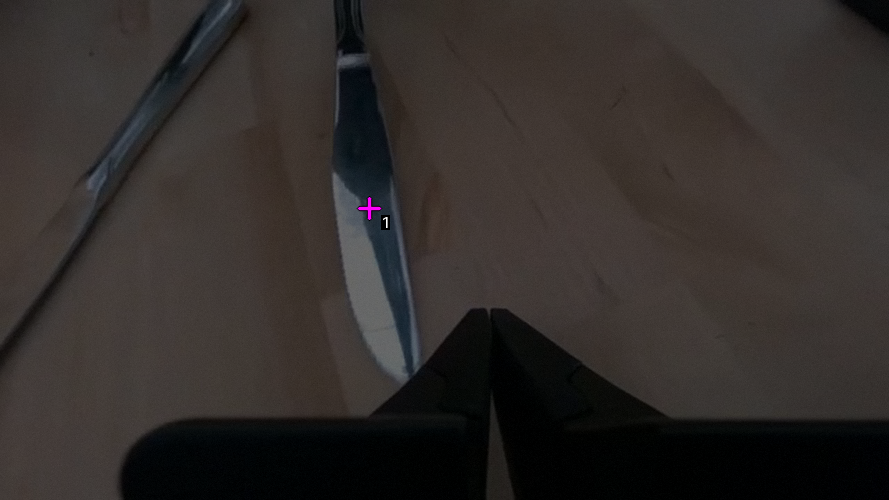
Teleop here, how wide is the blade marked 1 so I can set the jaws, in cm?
That'd be about 1.9 cm.
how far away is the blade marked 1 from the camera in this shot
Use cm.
It's about 13.8 cm away.
